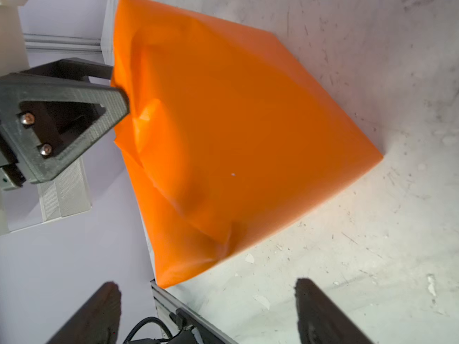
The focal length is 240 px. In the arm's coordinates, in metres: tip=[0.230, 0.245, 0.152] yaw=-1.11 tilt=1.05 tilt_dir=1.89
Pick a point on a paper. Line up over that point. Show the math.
Paper: at (235, 127)
Where the gripper would land: (375, 199)
Offset right in the picture: about -0.021 m
Offset up in the picture: about 0.055 m
Picture right, in the arm's axes = (cos(yaw), sin(yaw)) = (cos(-1.11), sin(-1.11)) = (0.445, -0.896)
Picture up, in the arm's axes = (-sin(yaw), cos(yaw)) = (0.896, 0.445)
Move = offset right * picture right + offset up * picture up = -0.021 * (0.445, -0.896) + 0.055 * (0.896, 0.445) = (0.040, 0.043) m
New position = tip + move = (0.230, 0.245) + (0.040, 0.043) = (0.270, 0.288) m
Distance to move = sqrt(0.040^2 + 0.043^2) = 0.059 m
Lined up before the move (within 0.02 m)? 0.059 >= 0.02, so no
